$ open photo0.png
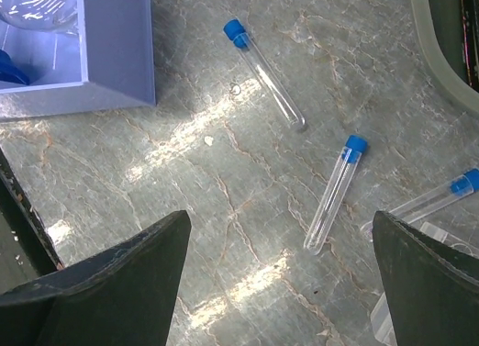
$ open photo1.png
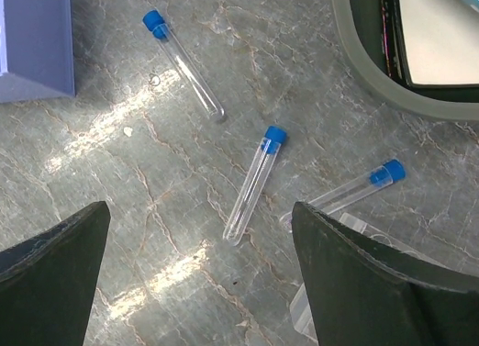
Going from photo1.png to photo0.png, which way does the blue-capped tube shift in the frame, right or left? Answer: Right
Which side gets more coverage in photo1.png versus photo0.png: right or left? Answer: Right
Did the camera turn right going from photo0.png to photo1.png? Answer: Yes
